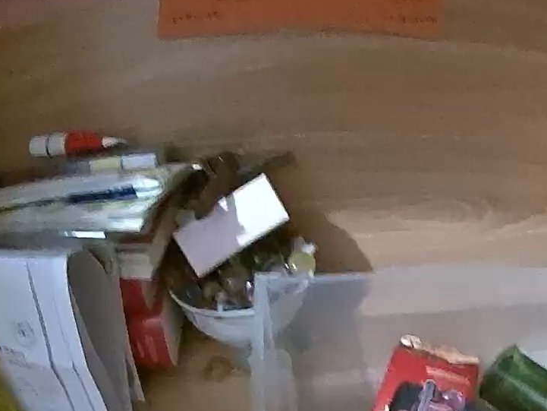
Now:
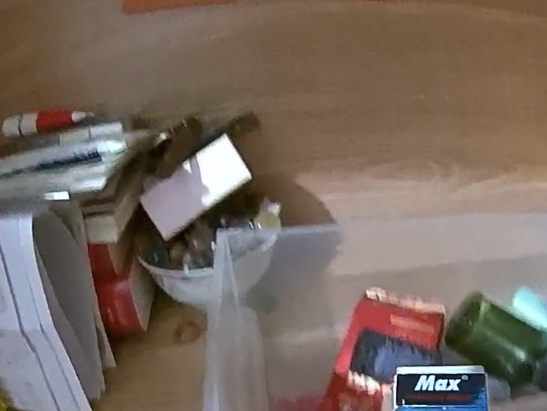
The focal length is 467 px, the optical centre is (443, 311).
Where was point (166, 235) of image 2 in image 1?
[200, 272]
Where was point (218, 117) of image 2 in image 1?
[253, 150]
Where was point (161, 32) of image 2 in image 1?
[197, 59]
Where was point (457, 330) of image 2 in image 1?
[490, 381]
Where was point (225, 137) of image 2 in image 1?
[263, 177]
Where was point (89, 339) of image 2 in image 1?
[119, 374]
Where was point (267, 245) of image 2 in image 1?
[302, 287]
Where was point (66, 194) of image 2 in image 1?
[102, 233]
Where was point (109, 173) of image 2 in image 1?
[146, 214]
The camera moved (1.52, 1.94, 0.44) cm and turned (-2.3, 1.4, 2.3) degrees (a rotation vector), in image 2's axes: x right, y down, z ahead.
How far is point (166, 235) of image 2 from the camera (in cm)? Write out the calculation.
In image 1: (200, 272)
Lens distortion: too large to triangulate
Depth by eye ≈ 26.0 cm
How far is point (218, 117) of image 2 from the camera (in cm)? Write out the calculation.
In image 1: (253, 150)
Lens distortion: too large to triangulate
Depth by eye ≈ 30.1 cm
